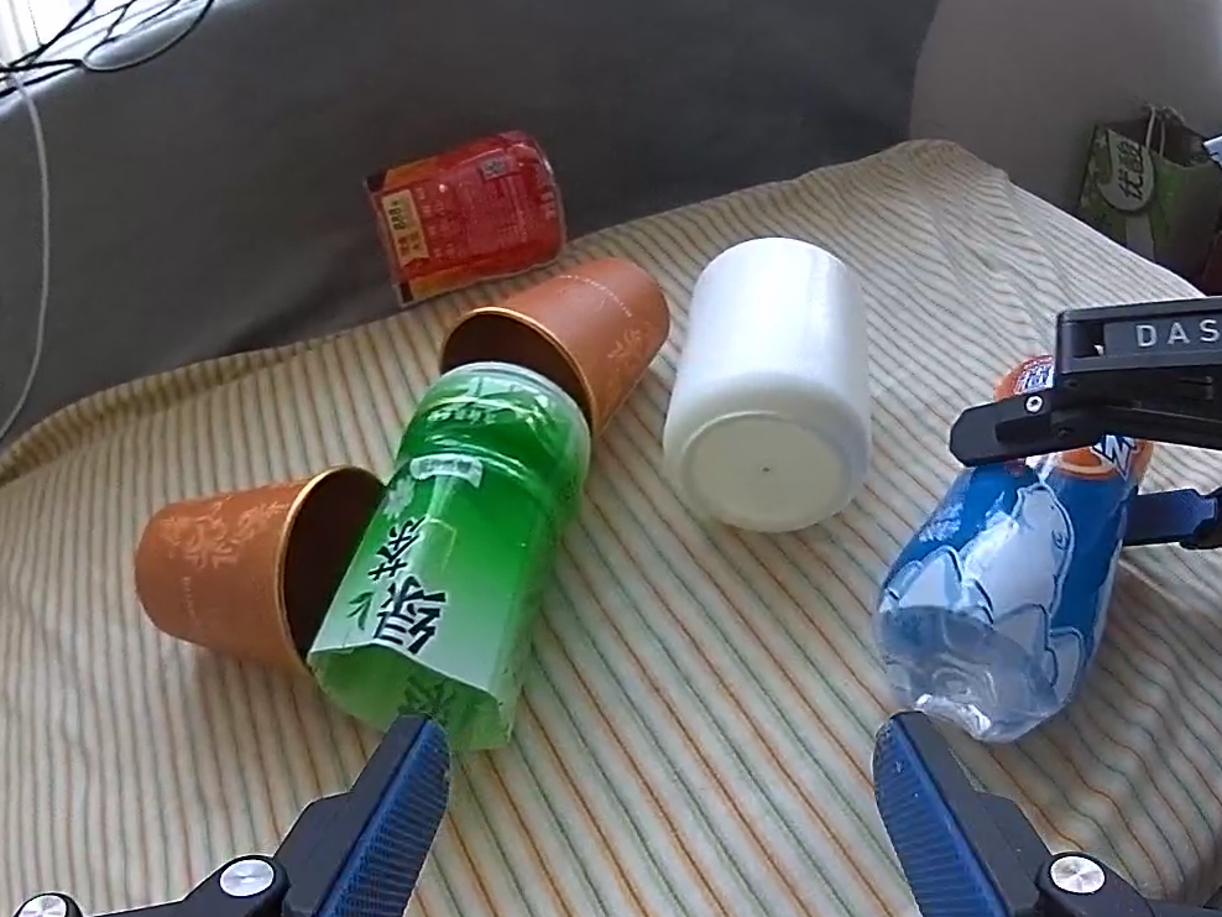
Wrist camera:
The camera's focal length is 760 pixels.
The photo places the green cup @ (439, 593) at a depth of 19.7 centimeters.
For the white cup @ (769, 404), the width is 6.5 centimeters.
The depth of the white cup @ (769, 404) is 23.3 centimeters.
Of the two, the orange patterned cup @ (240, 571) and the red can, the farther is the red can.
